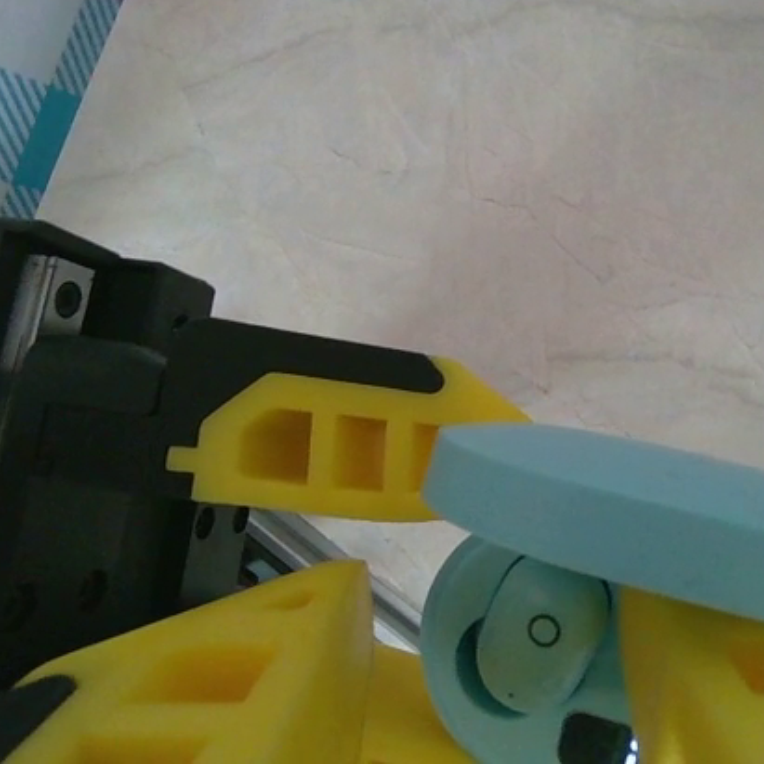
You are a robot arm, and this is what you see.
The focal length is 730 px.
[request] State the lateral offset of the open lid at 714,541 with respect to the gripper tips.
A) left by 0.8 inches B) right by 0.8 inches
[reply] B
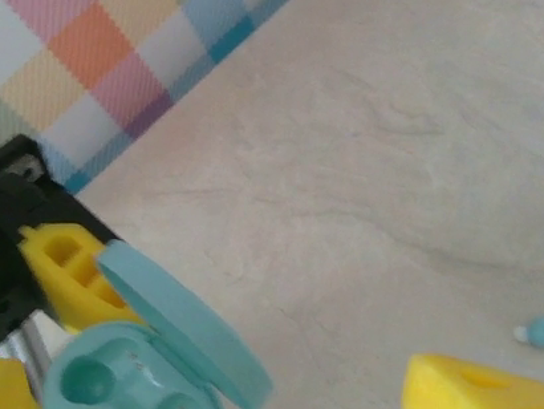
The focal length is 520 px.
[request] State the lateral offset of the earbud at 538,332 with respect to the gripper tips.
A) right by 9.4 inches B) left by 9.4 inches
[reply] A
